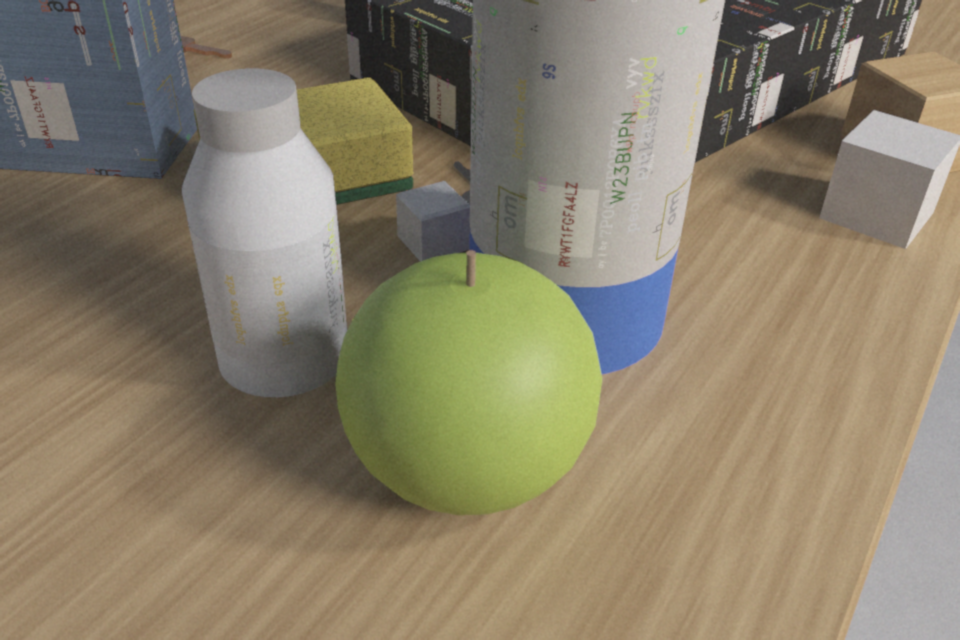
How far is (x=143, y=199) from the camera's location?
0.41 metres

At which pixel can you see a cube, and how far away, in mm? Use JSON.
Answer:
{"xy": [889, 177], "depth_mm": 385}

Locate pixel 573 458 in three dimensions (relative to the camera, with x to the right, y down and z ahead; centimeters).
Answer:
(2.6, 3.9, 25.6)

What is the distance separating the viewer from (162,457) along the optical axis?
11.50 inches

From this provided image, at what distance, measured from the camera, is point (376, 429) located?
0.794ft

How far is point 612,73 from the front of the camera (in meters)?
0.26

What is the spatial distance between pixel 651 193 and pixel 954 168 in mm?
245

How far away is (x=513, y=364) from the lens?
0.768 ft

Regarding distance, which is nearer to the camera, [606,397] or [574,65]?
[574,65]

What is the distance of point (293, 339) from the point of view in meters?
0.30

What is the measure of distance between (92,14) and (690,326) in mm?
278

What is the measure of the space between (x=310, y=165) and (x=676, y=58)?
0.371ft

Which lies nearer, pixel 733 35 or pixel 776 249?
pixel 776 249

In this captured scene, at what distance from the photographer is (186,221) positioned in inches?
15.81

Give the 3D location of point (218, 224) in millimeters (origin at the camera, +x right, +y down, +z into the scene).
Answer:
(-78, -29, 273)

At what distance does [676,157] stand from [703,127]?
0.17 m

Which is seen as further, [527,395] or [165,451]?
[165,451]

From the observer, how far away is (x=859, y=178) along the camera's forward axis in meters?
0.39
